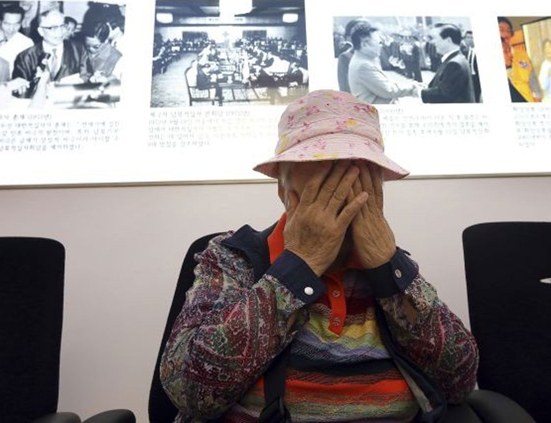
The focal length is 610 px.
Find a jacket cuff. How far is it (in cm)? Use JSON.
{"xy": [297, 277], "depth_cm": 105.3}
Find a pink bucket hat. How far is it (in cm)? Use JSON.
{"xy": [330, 132], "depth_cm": 110.7}
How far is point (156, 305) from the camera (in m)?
1.621
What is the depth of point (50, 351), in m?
1.216
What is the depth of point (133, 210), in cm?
165.5
